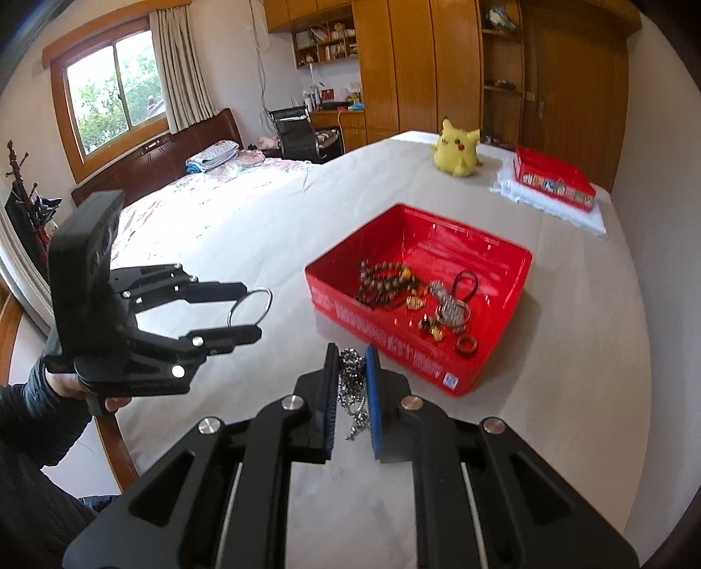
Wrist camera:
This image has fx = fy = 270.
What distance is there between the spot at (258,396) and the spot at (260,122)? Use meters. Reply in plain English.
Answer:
Around 3.16 m, point to point.
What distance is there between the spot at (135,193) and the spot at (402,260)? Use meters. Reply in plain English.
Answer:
Around 2.53 m, point to point.
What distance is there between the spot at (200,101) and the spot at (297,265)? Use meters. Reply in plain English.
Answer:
Around 2.64 m, point to point.
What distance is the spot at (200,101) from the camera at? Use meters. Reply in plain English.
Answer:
The spot at (200,101) sits about 1.84 m away.
